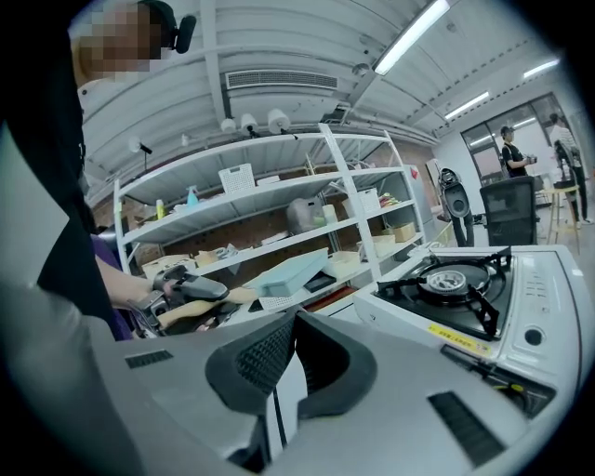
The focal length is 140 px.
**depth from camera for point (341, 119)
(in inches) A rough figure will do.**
about 68 in

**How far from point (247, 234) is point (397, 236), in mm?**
about 1654 mm

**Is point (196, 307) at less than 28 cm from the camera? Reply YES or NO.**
YES

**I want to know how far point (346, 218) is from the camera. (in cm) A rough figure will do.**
about 184 cm

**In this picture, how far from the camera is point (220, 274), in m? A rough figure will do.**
about 1.38 m

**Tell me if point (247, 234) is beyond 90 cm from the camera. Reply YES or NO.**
YES

